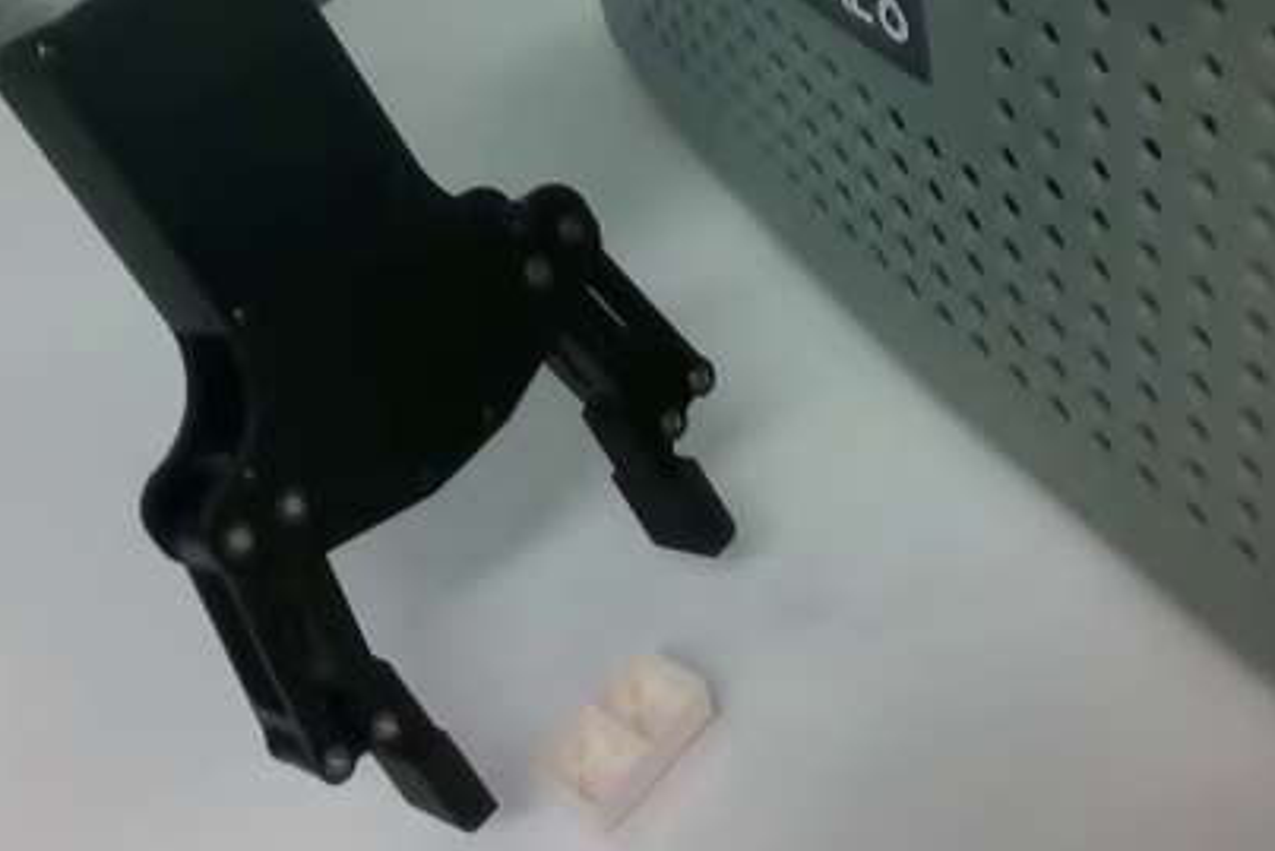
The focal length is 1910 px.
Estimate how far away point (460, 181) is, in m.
0.477
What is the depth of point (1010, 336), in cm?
34.0
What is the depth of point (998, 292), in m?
0.336
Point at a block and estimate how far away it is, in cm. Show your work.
Position in the image: (634, 732)
Endpoints: (576, 791), (697, 671)
Size in the image = √((697 − 576)² + (791 − 671)²) = 170 px
Real size ≈ 3.0 cm
Distance = focal length × real size ÷ size in the image = 1910 × 3.0 ÷ 170 = 33.7 cm
